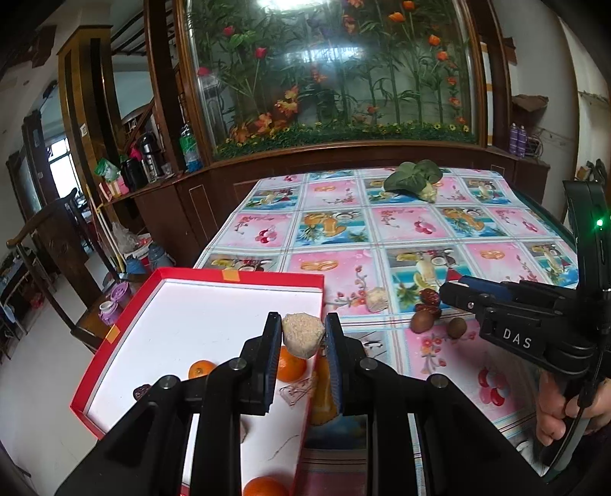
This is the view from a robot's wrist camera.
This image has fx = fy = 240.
Prompt: What is the distance between the camera and point x=284, y=95?
Response: Roughly 111.7 centimetres from the viewpoint.

Prompt: What is the distance between the camera and point x=192, y=83?
Response: Roughly 103.7 centimetres from the viewpoint.

Prompt: What is the distance between the camera and point x=299, y=191?
Response: Roughly 58.9 centimetres from the viewpoint.

Prompt: What is the distance between the camera and point x=431, y=247?
Response: Roughly 33.7 centimetres from the viewpoint.

